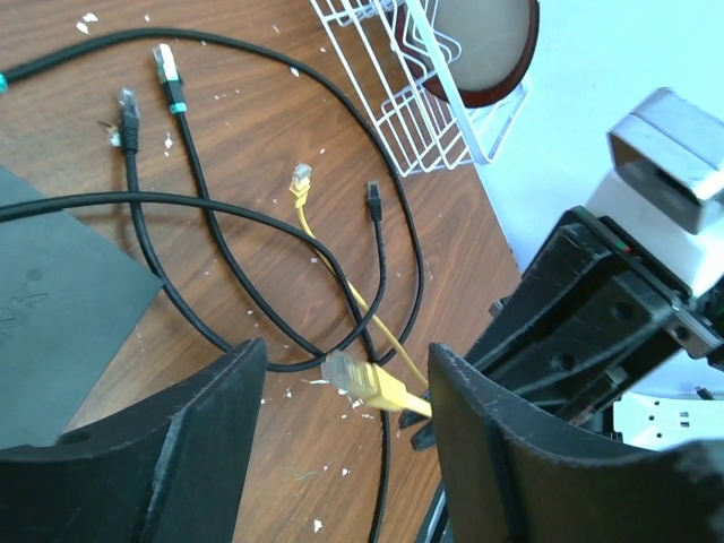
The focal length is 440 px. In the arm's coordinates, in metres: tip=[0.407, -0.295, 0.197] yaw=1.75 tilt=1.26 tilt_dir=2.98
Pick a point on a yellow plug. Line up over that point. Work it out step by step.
Yellow plug: pixel (300, 186)
Spot straight below the gripper: (138, 369)
Offset right in the image ≈ 0.113 m
Offset up in the image ≈ 0.163 m
Image right, in the arm's axes = (cos(yaw), sin(yaw)) = (cos(1.75), sin(1.75)) = (-0.178, 0.984)
Image up, in the arm's axes = (-sin(yaw), cos(yaw)) = (-0.984, -0.178)
Move = offset right × image right + offset up × image up = 0.113 × (-0.178, 0.984) + 0.163 × (-0.984, -0.178) = (-0.181, 0.082) m
Goal = tip + move = (0.407, -0.295) + (-0.181, 0.082) = (0.226, -0.213) m
Distance to move = √((-0.181)² + 0.082²) = 0.199 m
Lined up to begin with (within 0.02 m)? 0.199 ≥ 0.02, so no
